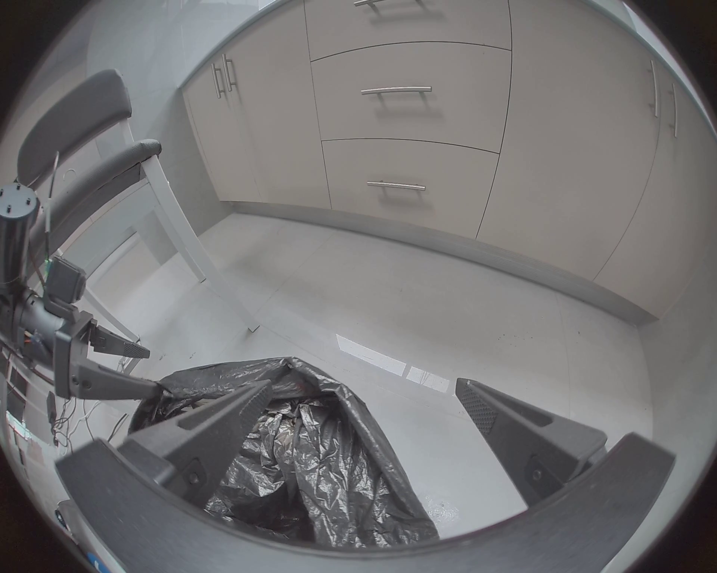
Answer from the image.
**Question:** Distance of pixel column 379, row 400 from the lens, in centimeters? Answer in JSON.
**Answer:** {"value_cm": 32.7}

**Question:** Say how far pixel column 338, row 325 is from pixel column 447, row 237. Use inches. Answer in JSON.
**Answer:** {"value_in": 16.3}

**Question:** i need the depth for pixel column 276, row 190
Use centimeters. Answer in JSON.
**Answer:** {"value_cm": 67.1}

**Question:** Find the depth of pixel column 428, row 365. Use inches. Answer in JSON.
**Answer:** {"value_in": 14.4}

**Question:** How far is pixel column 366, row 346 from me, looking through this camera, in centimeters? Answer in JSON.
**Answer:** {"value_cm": 40.7}

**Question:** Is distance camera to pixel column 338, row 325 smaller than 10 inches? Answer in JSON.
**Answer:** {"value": false}

